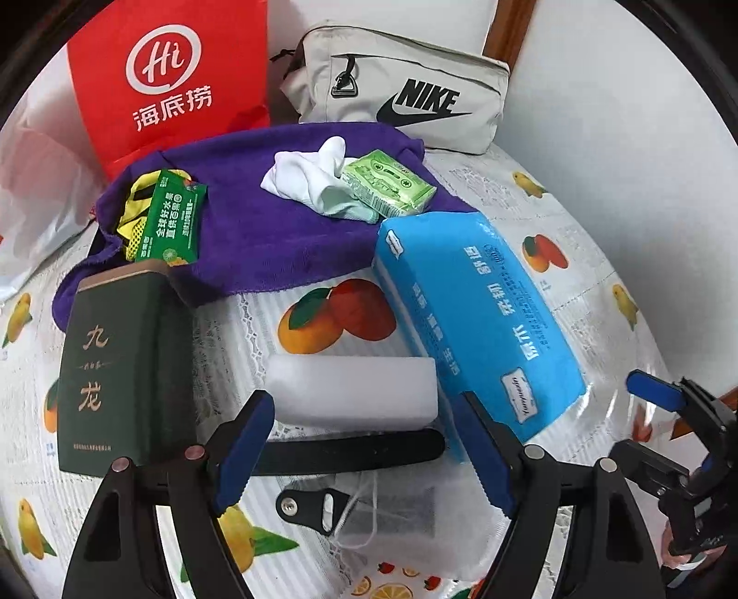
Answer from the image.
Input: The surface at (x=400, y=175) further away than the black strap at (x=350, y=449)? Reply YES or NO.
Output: YES
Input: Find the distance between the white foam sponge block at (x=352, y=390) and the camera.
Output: 11.6 centimeters
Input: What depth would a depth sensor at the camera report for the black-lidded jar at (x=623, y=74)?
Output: The camera can't see the black-lidded jar from here.
